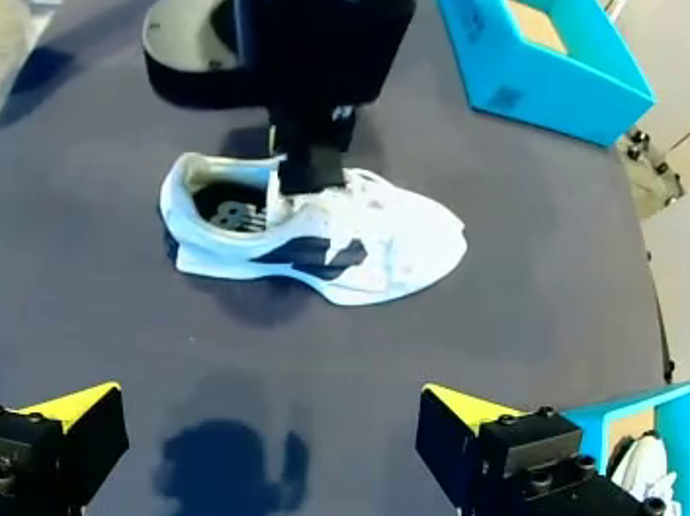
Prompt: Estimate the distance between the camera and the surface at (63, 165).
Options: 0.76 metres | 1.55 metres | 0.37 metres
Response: 0.37 metres

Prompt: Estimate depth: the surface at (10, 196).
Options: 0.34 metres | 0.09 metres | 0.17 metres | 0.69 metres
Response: 0.34 metres

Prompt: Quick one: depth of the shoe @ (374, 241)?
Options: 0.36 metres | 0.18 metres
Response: 0.36 metres

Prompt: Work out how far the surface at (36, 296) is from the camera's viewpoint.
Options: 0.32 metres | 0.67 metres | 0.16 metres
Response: 0.32 metres

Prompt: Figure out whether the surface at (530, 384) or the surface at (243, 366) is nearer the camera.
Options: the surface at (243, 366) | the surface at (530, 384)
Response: the surface at (243, 366)

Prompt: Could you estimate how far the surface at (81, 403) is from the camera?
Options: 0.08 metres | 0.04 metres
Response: 0.08 metres

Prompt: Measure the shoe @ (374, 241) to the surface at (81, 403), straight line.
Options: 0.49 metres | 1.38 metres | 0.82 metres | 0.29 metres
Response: 0.29 metres

